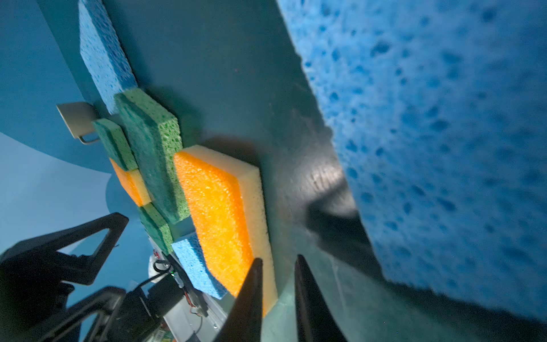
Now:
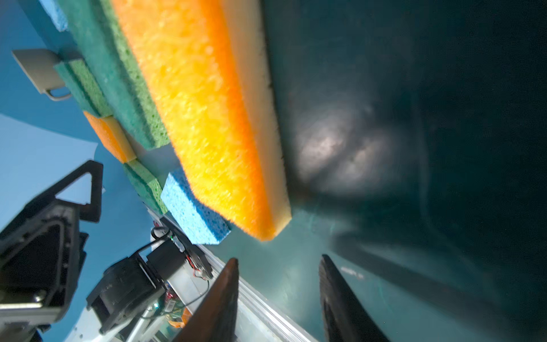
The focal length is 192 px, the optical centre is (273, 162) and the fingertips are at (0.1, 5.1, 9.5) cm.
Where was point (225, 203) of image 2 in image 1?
[229, 280]
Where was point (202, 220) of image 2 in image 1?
[208, 279]
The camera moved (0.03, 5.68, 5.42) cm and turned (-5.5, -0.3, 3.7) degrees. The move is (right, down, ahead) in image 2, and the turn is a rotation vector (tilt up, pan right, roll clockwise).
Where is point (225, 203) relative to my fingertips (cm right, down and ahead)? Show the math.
Same point in image 1: (229, 280)
Lens distortion: small, but non-square pixels can throw off triangulation
Depth ≈ 9.5 cm
Right of the camera = (x - centre x) * depth / focal length = (225 - 273) * 9.5 / 192 = -2.4 cm
Down from the camera = (y - centre y) * depth / focal length = (203 - 162) * 9.5 / 192 = 2.0 cm
Offset = (right, down, depth) - fingertips = (-2.4, 2.0, 9.5) - (0.1, 5.1, 9.5) = (-2.5, -3.1, 0.0) cm
Between the fingers? no
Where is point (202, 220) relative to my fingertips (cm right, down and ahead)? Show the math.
Same point in image 1: (208, 279)
Lens distortion: small, but non-square pixels can throw off triangulation
Depth ≈ 17.8 cm
Right of the camera ≈ -6.6 cm
Down from the camera ≈ 5.0 cm
Offset = (right, down, depth) - fingertips = (-6.6, 5.0, 17.8) - (0.1, 5.1, 9.5) = (-6.7, -0.1, 8.3) cm
Between the fingers? no
